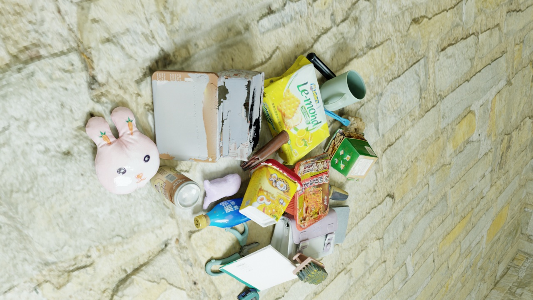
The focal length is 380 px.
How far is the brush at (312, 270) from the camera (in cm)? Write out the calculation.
Opposite edges: (292, 258), (327, 275)
Actual size across the view ≈ 10.6 cm
Size in pixels = √((327 - 292)² + (275 - 258)²) = 39 px
Depth = focal length × actual size / size in pixels = 380 × 10.6 / 39 = 103.3 cm
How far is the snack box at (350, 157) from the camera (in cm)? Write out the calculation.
Opposite edges: (331, 138), (370, 168)
Actual size across the view ≈ 14.2 cm
Size in pixels = √((370 - 331)² + (168 - 138)²) = 49 px
Depth = focal length × actual size / size in pixels = 380 × 14.2 / 49 = 110.1 cm
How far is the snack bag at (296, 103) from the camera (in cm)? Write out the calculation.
Opposite edges: (302, 55), (287, 164)
Actual size across the view ≈ 27.4 cm
Size in pixels = √((302 - 287)² + (164 - 55)²) = 110 px
Depth = focal length × actual size / size in pixels = 380 × 27.4 / 110 = 94.7 cm
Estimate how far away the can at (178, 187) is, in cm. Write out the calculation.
Opposite edges: (155, 173), (197, 201)
Actual size across the view ≈ 10.0 cm
Size in pixels = √((197 - 155)² + (201 - 173)²) = 50 px
Depth = focal length × actual size / size in pixels = 380 × 10.0 / 50 = 76.0 cm
